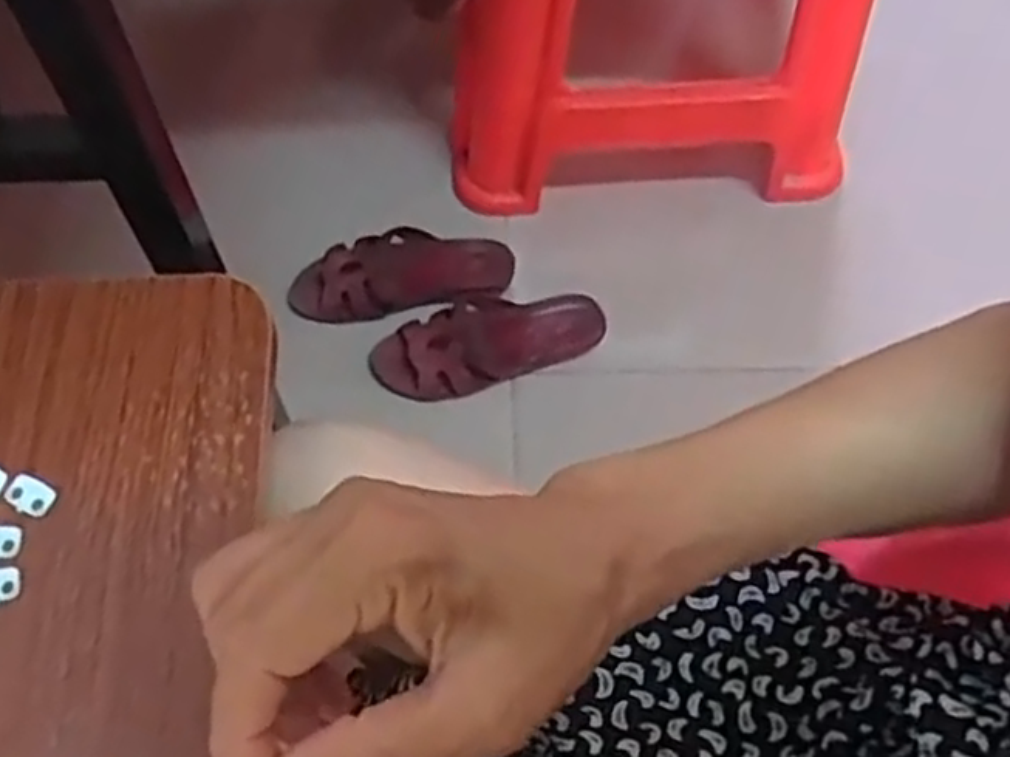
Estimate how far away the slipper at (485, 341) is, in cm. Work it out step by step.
Edges: (375, 379), (595, 301)
Actual size across the line of sight ≈ 22.2 cm
Apparent size = √((595 - 375)² + (379 - 301)²) = 233 px
Focal length ≈ 1040 px
Depth = focal length · actual size / apparent size = 1040 · 22.2 / 233 = 99.1 cm
